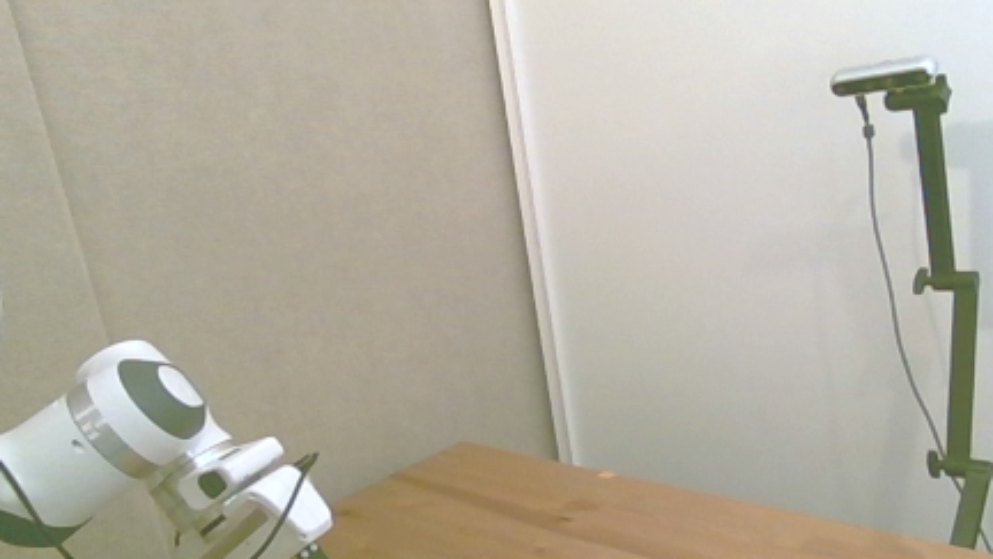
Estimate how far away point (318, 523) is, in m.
0.808
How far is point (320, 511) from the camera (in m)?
0.815
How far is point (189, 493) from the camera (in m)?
0.815
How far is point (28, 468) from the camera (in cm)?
72.0
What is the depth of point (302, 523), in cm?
79.6
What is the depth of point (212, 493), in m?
0.808
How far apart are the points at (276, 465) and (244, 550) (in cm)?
9.0
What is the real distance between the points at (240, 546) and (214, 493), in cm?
6.7
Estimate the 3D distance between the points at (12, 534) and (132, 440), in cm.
11.4
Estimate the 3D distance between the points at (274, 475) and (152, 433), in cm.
11.1
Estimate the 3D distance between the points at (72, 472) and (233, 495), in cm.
12.9
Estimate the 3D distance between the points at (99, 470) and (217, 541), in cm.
15.8
